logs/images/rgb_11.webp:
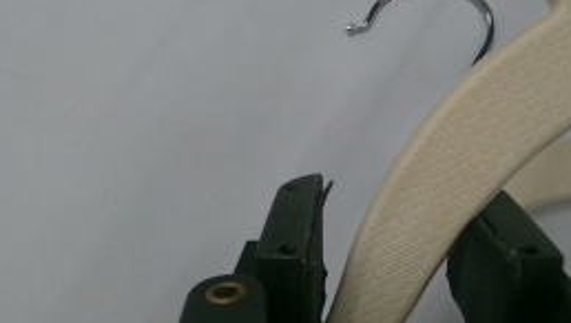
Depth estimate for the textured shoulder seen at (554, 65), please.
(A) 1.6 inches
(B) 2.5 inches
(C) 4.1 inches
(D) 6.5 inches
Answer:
(B) 2.5 inches
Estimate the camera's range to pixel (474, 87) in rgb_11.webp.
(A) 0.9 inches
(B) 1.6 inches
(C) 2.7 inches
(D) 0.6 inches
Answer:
(C) 2.7 inches
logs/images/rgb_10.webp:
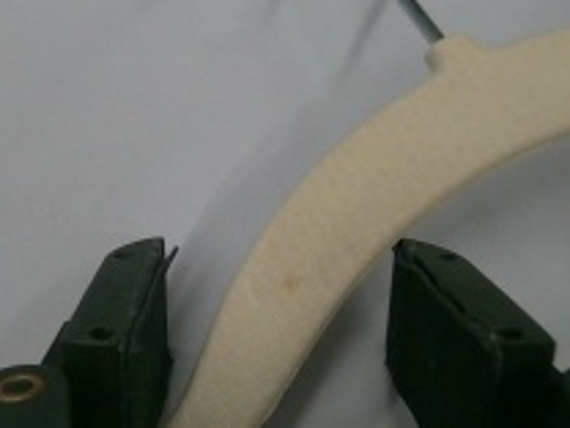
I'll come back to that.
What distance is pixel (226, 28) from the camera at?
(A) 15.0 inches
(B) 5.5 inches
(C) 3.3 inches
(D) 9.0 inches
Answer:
(B) 5.5 inches
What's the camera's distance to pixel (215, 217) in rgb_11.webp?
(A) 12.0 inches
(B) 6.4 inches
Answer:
(B) 6.4 inches
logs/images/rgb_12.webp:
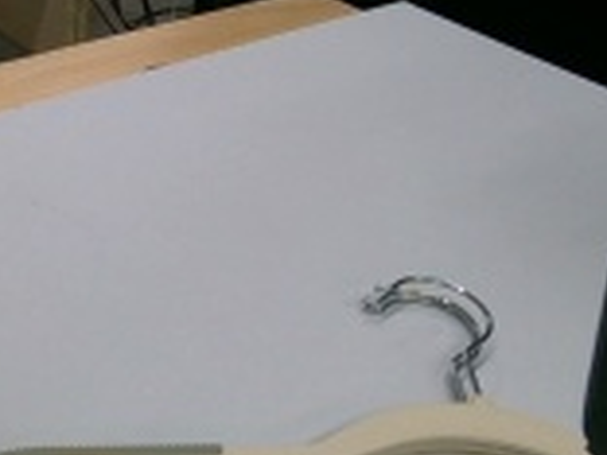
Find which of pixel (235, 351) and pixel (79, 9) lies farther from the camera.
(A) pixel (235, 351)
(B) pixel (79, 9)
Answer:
(B) pixel (79, 9)
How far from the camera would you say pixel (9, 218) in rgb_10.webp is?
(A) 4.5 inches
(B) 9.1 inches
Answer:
(A) 4.5 inches
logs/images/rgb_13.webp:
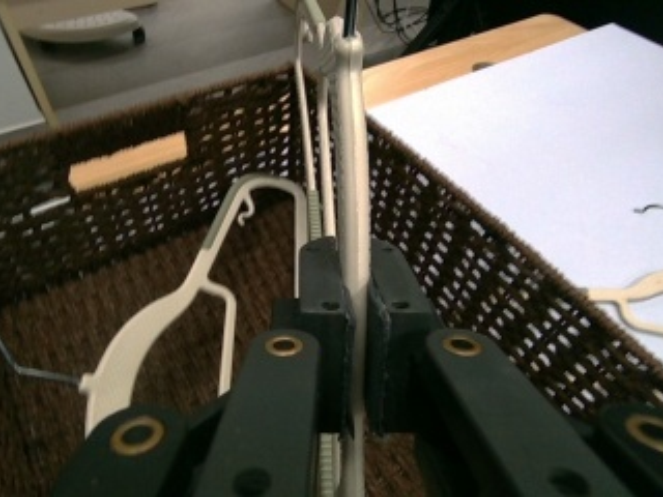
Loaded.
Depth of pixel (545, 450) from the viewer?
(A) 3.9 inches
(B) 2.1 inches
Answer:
(B) 2.1 inches
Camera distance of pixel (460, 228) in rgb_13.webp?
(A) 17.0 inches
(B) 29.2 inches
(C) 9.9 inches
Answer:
(C) 9.9 inches
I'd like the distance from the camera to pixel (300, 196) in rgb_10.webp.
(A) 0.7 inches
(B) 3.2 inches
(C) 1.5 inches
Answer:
(B) 3.2 inches
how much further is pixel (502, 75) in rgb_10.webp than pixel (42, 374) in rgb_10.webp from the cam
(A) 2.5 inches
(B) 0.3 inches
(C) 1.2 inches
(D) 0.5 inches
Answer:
(C) 1.2 inches
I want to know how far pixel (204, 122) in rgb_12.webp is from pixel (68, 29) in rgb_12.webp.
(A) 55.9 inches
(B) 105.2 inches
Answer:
(A) 55.9 inches
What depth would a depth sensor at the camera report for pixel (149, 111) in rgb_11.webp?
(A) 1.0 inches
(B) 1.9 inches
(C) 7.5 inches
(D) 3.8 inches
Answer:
(C) 7.5 inches
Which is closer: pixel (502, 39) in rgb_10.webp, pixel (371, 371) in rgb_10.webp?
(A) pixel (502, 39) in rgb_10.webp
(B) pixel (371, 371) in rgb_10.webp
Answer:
(B) pixel (371, 371) in rgb_10.webp
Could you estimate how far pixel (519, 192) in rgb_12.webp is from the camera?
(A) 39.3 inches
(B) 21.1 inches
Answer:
(B) 21.1 inches
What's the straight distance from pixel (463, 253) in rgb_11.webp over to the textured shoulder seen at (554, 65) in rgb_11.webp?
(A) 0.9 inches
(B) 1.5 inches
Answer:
(B) 1.5 inches
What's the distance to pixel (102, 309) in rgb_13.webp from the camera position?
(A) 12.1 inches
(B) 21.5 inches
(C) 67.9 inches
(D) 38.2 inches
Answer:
(A) 12.1 inches
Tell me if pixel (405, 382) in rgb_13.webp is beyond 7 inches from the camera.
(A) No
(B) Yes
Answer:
(A) No
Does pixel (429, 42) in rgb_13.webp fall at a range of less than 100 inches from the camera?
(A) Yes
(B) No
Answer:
(A) Yes
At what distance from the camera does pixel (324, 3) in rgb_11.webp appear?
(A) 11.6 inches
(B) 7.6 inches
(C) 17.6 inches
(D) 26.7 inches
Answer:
(B) 7.6 inches
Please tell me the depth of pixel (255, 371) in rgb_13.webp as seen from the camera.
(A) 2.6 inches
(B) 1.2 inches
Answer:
(A) 2.6 inches
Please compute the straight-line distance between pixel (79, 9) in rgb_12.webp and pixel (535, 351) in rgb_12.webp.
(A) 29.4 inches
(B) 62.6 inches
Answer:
(B) 62.6 inches
